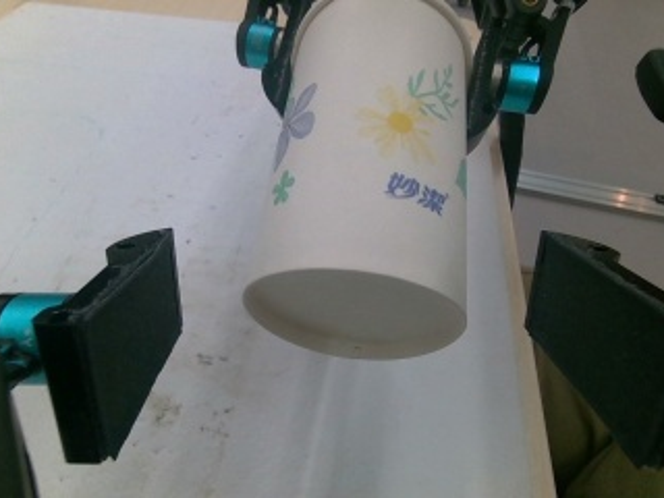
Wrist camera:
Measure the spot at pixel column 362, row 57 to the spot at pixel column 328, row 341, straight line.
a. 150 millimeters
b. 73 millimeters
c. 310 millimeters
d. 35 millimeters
b.

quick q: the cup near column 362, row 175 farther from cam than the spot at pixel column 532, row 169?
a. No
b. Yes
a.

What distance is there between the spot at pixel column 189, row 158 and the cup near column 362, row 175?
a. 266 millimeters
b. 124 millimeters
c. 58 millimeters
a.

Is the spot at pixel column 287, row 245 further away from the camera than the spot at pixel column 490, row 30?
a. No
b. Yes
a.

